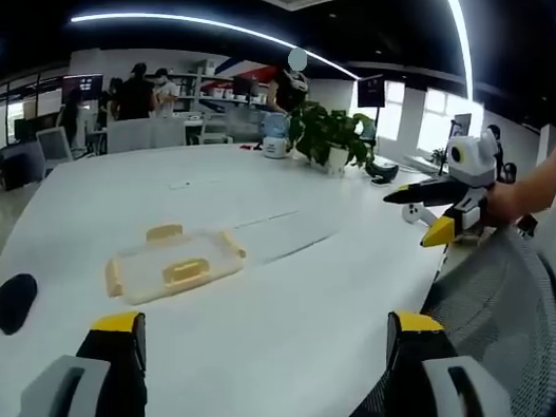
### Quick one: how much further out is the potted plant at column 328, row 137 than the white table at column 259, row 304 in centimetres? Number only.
55.4

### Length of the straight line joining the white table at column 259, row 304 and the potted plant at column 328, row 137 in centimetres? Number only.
70.5

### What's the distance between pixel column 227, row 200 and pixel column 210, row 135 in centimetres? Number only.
256.0

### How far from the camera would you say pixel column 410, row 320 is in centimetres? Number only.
8.6

